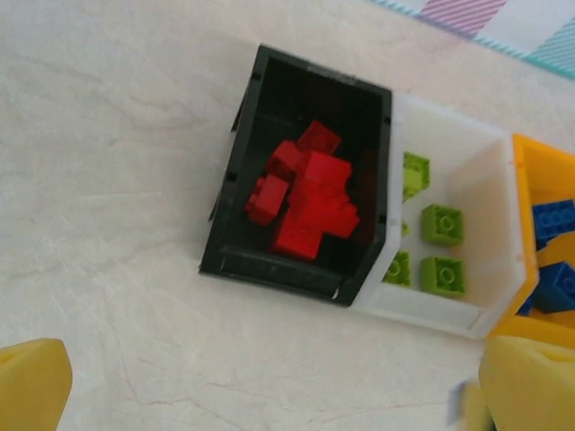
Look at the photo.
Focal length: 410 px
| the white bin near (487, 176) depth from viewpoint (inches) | 15 |
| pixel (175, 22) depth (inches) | 16 |
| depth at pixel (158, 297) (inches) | 12 |
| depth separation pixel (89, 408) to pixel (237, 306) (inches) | 2 |
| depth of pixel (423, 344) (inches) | 14 |
